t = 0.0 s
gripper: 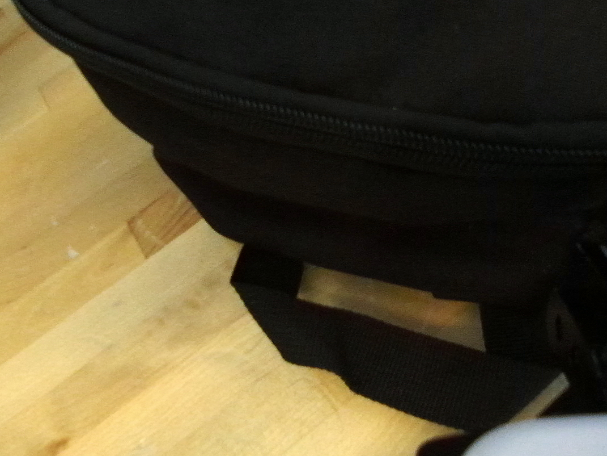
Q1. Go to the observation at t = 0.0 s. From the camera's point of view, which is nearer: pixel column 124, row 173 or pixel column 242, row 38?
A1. pixel column 242, row 38

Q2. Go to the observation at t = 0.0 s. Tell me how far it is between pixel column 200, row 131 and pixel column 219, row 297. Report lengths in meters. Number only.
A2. 0.094

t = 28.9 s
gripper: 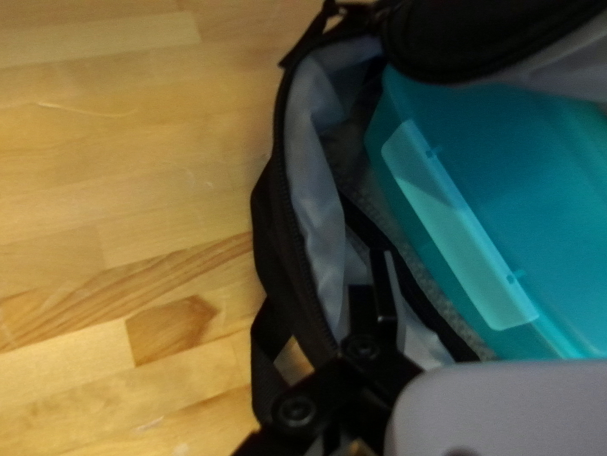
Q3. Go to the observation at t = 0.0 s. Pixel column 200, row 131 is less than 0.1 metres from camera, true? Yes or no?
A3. No.

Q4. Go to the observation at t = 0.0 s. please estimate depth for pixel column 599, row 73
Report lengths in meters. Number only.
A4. 0.124

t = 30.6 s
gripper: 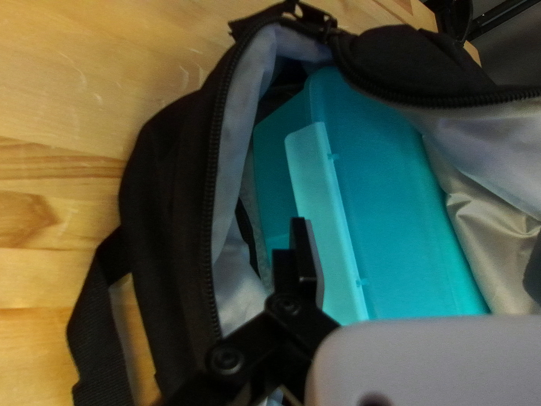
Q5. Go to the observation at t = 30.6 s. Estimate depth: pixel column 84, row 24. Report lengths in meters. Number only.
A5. 0.239

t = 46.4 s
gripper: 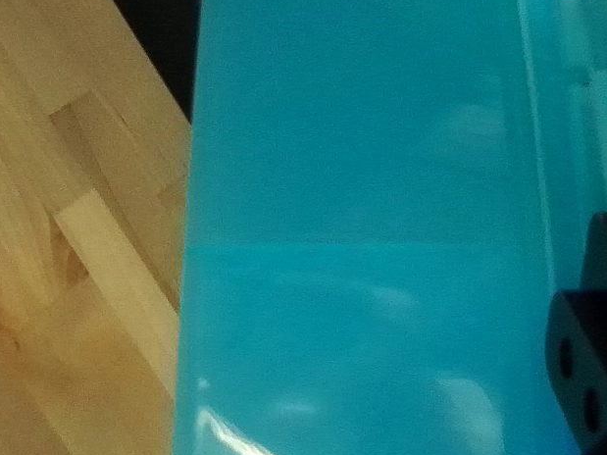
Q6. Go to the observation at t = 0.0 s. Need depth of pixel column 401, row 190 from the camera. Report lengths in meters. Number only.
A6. 0.152

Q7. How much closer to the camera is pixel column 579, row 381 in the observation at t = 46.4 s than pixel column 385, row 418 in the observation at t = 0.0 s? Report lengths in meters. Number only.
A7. 0.056

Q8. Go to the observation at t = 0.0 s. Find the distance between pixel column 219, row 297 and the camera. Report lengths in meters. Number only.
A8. 0.248

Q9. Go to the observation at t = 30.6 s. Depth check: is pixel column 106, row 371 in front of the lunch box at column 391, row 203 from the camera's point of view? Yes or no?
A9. Yes.

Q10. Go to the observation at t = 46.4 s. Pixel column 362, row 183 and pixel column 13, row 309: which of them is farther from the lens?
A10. pixel column 13, row 309

